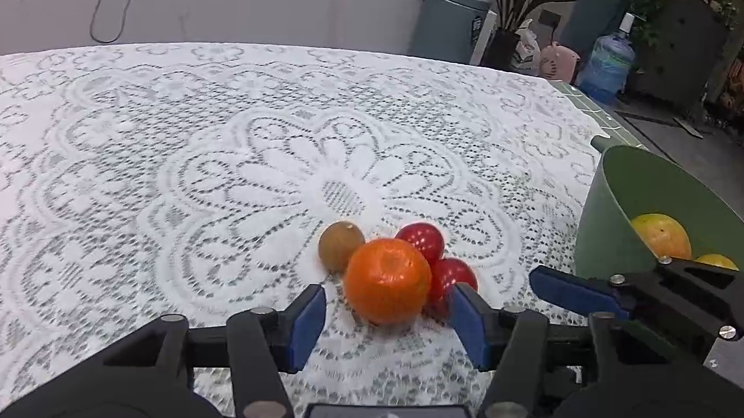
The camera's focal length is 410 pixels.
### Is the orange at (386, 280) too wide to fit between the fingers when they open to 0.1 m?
No

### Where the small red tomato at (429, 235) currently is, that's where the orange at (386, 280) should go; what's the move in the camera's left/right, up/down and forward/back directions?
Right: 0.024 m, up: 0.016 m, forward: 0.043 m

